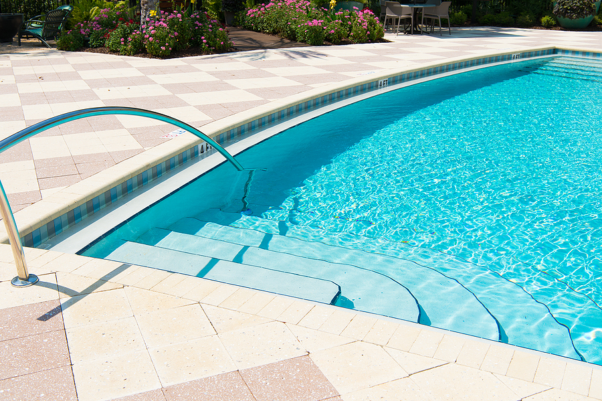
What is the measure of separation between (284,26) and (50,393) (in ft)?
42.0

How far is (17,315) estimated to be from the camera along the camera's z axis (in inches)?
99.6

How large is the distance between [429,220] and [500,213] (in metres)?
0.77

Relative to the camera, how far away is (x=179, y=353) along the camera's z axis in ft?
7.56

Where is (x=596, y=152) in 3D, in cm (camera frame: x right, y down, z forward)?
(400, -65, 636)

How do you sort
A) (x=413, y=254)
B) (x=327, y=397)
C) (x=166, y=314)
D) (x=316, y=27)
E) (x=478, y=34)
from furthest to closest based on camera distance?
(x=478, y=34)
(x=316, y=27)
(x=413, y=254)
(x=166, y=314)
(x=327, y=397)

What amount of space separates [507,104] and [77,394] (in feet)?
28.3

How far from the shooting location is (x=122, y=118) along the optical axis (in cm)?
621

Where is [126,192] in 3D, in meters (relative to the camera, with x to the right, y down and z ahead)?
(-1.66, -0.08, 4.47)

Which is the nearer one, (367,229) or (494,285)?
(494,285)

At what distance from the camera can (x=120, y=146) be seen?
516 centimetres

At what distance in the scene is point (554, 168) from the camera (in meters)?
5.89

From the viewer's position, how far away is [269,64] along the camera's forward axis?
396 inches

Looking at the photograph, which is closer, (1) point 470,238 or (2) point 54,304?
(2) point 54,304

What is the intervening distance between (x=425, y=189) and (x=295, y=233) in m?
1.77

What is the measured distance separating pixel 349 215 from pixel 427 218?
778mm

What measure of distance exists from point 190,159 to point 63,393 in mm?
3643

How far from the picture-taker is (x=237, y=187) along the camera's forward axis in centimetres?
527

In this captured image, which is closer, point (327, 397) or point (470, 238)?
point (327, 397)

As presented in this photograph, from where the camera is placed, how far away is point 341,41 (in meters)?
13.3

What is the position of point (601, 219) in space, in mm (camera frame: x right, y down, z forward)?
(2969, 192, 4645)

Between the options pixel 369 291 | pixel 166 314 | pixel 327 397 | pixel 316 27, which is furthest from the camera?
pixel 316 27

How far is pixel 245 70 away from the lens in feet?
30.8
